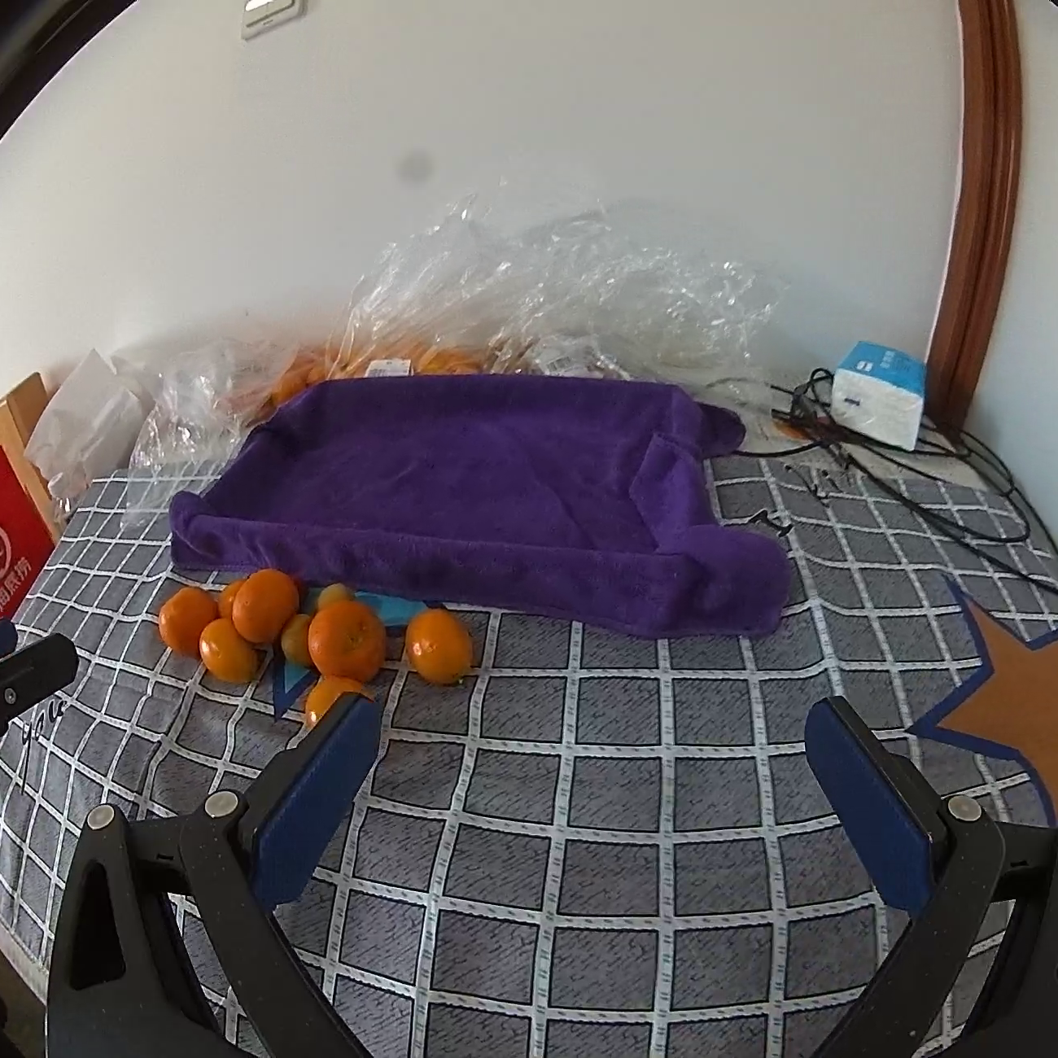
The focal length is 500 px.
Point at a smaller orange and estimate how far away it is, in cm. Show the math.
Location: (440, 652)
Opposite edges: (439, 609), (439, 684)
Apparent size = 684 - 609 = 75 px
True size ≈ 3.5 cm
Distance from the camera = focal length × true size / apparent size = 500 × 3.5 / 75 = 23.3 cm
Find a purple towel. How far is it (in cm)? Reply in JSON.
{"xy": [557, 497], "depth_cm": 31.7}
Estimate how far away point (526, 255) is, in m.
0.426
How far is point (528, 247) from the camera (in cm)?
42.3
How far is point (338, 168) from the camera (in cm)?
36.9
